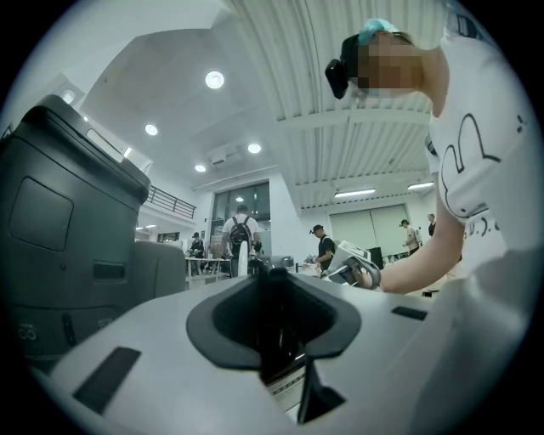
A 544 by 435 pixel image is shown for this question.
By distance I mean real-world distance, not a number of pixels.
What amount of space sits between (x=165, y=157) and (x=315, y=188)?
224.51 inches

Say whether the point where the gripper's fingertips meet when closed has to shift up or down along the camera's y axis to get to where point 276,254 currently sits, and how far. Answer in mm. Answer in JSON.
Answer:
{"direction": "down", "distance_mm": 1417}

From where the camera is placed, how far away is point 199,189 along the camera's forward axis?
19.474ft

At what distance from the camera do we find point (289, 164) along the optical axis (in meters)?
2.09

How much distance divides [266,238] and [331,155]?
145.92 inches

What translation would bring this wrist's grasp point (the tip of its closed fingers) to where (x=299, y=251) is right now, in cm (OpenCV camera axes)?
(102.1, 128.8, 416.1)

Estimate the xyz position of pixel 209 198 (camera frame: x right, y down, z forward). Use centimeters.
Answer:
(-293.0, -72.8, 585.7)

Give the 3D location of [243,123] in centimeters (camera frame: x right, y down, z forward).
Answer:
(-82.8, -282.7, 350.0)

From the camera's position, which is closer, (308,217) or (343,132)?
(343,132)

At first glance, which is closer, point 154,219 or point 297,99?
point 297,99

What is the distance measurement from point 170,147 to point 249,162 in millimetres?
3217

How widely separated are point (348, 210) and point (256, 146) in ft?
13.29

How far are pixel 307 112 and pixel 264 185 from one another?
4325mm

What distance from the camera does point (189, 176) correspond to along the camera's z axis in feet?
17.89

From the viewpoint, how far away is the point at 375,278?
0.510ft

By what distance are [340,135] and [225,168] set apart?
4.79 m

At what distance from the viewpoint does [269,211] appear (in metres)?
5.19

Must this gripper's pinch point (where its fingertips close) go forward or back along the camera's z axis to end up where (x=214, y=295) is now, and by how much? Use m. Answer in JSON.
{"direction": "back", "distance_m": 0.047}

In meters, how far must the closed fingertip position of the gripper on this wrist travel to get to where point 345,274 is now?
0.16

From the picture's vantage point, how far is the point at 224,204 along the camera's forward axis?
5871 millimetres

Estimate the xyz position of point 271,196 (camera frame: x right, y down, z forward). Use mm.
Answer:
(65, -665, 5043)

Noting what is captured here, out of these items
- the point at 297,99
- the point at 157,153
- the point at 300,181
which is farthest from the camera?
the point at 157,153

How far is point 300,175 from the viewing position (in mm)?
2721

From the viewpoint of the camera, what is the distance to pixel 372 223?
3.89 metres

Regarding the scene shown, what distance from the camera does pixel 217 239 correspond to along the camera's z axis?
5.44 meters

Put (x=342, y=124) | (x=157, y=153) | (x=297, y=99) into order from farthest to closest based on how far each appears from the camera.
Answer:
(x=157, y=153), (x=342, y=124), (x=297, y=99)

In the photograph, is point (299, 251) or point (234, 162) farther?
point (234, 162)
